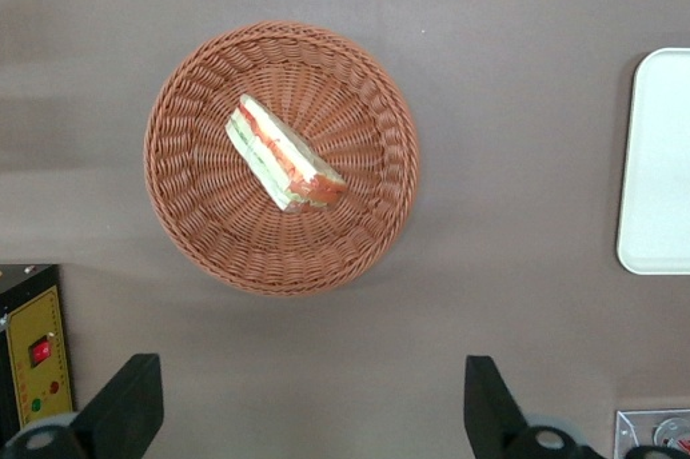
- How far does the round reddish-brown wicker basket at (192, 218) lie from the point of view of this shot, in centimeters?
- The depth is 58.8 cm.
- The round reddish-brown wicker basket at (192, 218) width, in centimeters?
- That'd be about 29.1 cm.
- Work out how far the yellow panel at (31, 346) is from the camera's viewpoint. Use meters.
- That's 0.565 m.
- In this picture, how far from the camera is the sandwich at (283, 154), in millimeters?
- Looks like 500 mm.
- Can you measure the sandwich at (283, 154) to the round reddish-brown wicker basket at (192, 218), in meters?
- About 0.159 m, straight-line.
